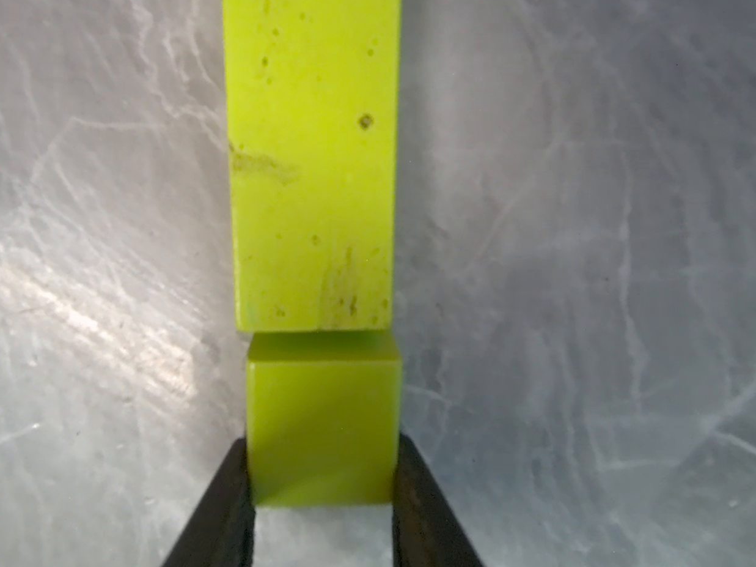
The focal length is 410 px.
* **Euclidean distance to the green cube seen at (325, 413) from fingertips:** 0.023 metres
